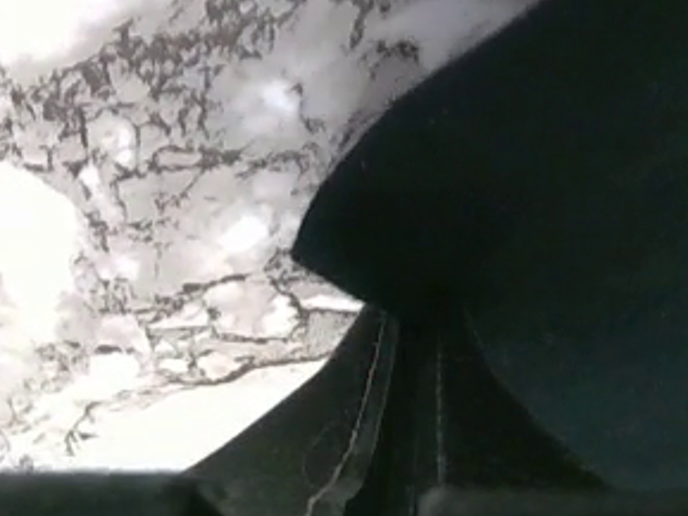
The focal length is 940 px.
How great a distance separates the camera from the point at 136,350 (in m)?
0.18

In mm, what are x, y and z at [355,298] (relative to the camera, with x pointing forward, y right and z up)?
(153, 2, -6)

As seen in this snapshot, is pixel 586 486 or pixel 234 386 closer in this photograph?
pixel 586 486

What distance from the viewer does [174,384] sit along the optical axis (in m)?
0.19

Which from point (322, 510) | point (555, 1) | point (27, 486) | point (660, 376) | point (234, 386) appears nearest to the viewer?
point (27, 486)

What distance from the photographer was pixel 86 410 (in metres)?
0.21

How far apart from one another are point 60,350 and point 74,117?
6.8cm

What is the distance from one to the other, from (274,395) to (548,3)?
4.20 inches

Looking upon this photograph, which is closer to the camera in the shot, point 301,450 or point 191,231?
point 301,450

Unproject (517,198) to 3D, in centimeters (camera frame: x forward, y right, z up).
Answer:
(12.6, 2.4, 0.8)

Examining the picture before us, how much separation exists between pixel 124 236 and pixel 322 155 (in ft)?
0.14

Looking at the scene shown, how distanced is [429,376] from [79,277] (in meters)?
0.09

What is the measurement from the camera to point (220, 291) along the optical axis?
0.534 ft

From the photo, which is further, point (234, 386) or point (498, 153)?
point (234, 386)

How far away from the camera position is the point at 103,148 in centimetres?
14.1

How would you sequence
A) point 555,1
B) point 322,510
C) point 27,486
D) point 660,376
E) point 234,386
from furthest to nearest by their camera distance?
point 234,386
point 660,376
point 555,1
point 322,510
point 27,486

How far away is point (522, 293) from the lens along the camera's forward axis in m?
0.14

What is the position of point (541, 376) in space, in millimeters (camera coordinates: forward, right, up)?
(156, 34, -20)

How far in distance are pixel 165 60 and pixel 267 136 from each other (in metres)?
0.02

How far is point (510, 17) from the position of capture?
0.11m

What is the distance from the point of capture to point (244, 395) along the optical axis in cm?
18.9

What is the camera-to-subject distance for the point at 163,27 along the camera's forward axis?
0.12 metres
